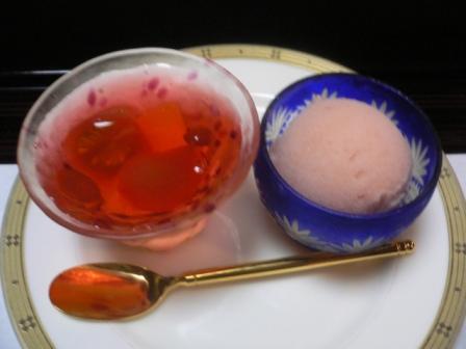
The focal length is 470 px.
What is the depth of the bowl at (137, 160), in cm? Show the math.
Opposite edges: (17, 147), (256, 147)
Physical size across the view ~ 10.8 cm
Apparent size = 256 - 17 = 239 px
Depth = focal length * physical size / apparent size = 470 * 10.8 / 239 = 21.2 cm
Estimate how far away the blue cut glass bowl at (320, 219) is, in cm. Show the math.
Opposite edges: (254, 162), (442, 162)
Physical size across the view ~ 8.7 cm
Apparent size = 442 - 254 = 188 px
Depth = focal length * physical size / apparent size = 470 * 8.7 / 188 = 21.7 cm
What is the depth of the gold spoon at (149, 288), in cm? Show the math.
Opposite edges: (53, 279), (406, 254)
Physical size across the view ~ 15.6 cm
Apparent size = sqrt((406 - 53)**2 + (279 - 254)**2) = 354 px
Depth = focal length * physical size / apparent size = 470 * 15.6 / 354 = 20.7 cm
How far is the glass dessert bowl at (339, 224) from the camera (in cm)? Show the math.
Opposite edges: (254, 163), (441, 163)
Physical size across the view ~ 8.7 cm
Apparent size = 441 - 254 = 187 px
Depth = focal length * physical size / apparent size = 470 * 8.7 / 187 = 21.9 cm
